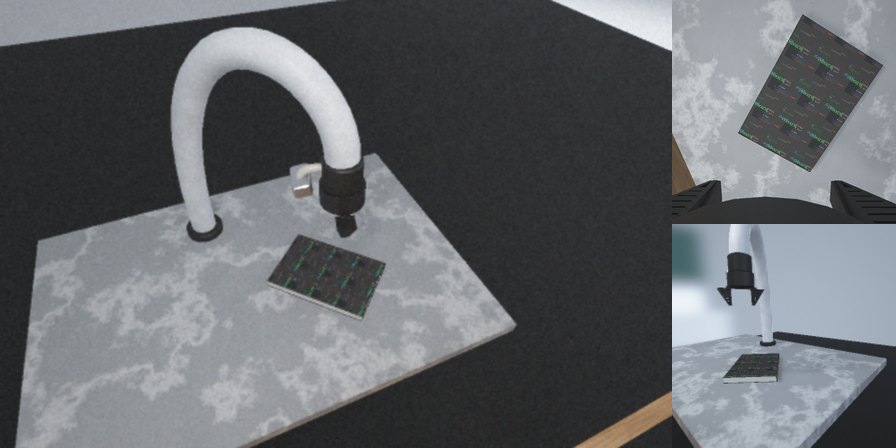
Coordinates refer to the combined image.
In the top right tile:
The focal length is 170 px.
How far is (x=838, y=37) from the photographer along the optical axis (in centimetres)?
27.3

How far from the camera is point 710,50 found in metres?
0.298

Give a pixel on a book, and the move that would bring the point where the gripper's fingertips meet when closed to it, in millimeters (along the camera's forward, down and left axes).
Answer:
[808, 94], offset (192, -78, -49)

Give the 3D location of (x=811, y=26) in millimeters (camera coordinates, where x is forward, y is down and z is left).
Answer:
(270, -138, -44)

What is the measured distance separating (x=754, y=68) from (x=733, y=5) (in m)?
0.108

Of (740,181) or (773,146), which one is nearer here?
(773,146)

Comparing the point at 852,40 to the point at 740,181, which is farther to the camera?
the point at 740,181

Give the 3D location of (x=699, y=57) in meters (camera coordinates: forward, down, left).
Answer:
(0.301, -0.097, 0.154)

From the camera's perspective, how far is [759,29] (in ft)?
0.948

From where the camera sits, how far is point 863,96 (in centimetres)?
31.1

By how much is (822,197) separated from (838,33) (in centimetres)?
32.6

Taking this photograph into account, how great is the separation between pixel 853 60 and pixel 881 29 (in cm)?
7.5

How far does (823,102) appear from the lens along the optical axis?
0.296 metres

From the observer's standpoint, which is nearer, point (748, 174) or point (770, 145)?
point (770, 145)

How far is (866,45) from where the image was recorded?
292 millimetres

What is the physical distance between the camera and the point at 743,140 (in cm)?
33.2

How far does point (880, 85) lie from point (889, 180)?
0.197 meters

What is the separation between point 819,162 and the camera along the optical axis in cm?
33.9
